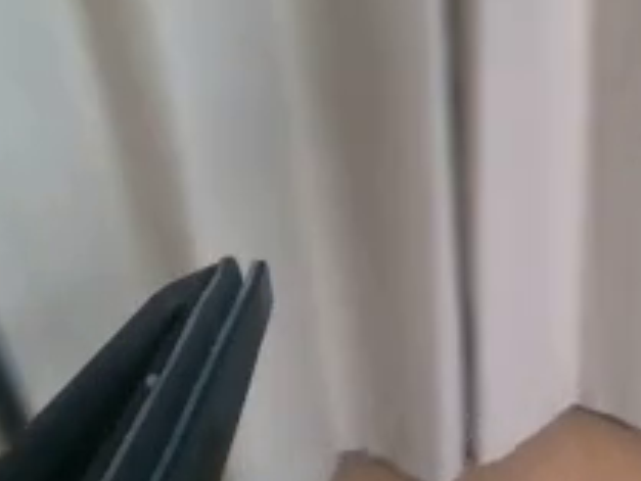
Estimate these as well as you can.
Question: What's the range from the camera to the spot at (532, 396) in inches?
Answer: Depth: 41.7 inches.

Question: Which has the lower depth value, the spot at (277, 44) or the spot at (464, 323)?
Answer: The nearer one is the spot at (277, 44).

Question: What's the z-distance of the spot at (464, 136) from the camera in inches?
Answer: I'd estimate 31.9 inches.

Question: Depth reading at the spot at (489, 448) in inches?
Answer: 41.8 inches or so.

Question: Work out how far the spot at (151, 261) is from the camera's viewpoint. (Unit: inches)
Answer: Close to 34.9 inches.

